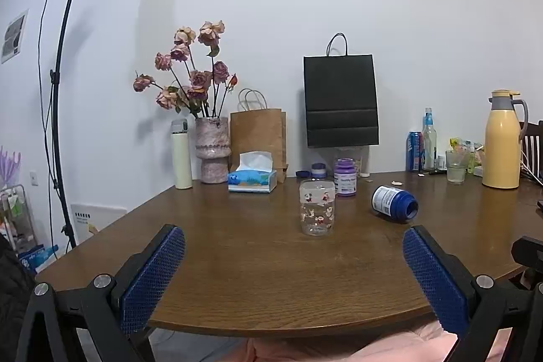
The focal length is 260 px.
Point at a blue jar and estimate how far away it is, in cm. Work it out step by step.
Position in the image: (396, 203)
Edges: (389, 216), (402, 189)
Apparent span = √((402 - 389)² + (216 - 189)²) = 30 px
Real span ≈ 5.7 cm
Distance from the camera = focal length × real span / apparent span = 260 × 5.7 / 30 = 49.4 cm
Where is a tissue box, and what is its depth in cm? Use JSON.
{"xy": [240, 180], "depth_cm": 75.8}
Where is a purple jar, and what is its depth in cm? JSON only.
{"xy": [344, 167], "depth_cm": 69.1}
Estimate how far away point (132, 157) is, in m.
0.976
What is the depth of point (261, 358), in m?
0.270
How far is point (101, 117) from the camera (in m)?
0.950
